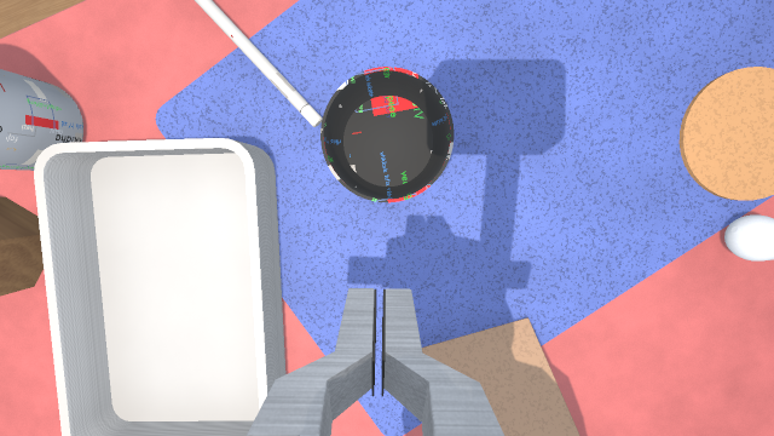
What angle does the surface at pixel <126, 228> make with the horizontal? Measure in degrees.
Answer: 0 degrees
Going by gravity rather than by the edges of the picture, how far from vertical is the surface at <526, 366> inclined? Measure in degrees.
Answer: 53 degrees
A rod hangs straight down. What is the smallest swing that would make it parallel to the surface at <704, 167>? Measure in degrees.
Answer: 90 degrees
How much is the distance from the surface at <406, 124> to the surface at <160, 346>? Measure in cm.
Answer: 26 centimeters
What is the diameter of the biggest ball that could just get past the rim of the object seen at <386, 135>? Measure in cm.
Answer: 8 centimeters
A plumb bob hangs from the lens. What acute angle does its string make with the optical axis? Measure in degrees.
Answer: 5 degrees
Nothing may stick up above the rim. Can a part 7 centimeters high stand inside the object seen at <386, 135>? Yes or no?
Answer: No
